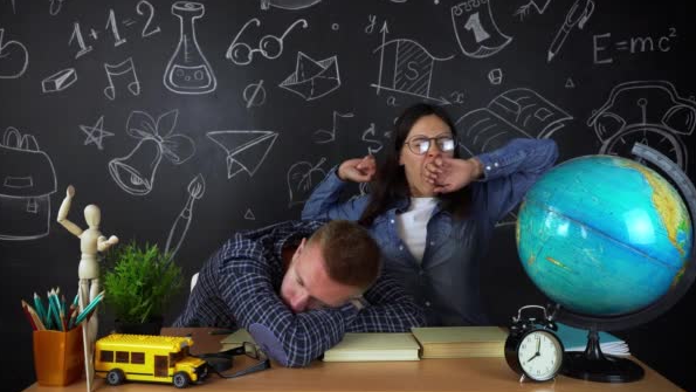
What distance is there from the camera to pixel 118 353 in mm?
1361

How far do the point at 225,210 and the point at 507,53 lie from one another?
5.84ft

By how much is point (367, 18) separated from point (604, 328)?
7.68 ft

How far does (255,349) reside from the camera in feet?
5.24

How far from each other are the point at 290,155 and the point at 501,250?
1.28m

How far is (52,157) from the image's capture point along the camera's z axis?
3302 mm

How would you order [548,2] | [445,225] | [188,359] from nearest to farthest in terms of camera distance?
1. [188,359]
2. [445,225]
3. [548,2]

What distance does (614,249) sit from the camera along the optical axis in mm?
1325

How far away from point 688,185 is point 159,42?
2778mm

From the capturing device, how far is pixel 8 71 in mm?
3312

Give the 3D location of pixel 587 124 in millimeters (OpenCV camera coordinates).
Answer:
(1305, -388, 3260)

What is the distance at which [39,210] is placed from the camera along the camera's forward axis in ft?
10.8

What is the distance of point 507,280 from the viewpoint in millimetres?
3295

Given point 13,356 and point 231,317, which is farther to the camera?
point 13,356

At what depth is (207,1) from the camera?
333 cm

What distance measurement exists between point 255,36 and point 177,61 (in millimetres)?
455

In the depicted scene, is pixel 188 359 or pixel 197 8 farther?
pixel 197 8

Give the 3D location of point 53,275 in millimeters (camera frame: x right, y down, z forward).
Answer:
(-1617, 436, 3289)

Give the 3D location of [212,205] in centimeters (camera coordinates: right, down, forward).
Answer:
(-75, 5, 333)

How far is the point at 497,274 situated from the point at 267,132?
1497 millimetres

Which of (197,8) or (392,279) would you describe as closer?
(392,279)

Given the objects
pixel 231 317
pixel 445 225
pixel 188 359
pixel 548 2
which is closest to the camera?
pixel 188 359

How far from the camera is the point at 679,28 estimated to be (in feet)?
10.6
